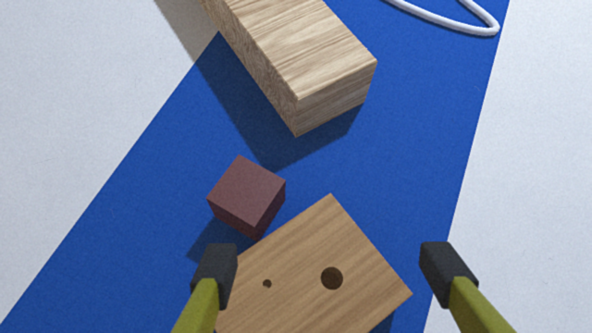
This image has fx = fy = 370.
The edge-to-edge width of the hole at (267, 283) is 0.5 cm.
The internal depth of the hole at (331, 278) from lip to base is 1.4 cm.
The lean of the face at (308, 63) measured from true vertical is 90 deg.
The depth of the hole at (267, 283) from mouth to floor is 0.4 cm.
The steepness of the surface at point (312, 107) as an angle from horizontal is 90 deg.
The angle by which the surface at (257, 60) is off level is 90 deg.
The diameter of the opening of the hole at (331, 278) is 1.3 cm.
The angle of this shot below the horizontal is 64 deg.
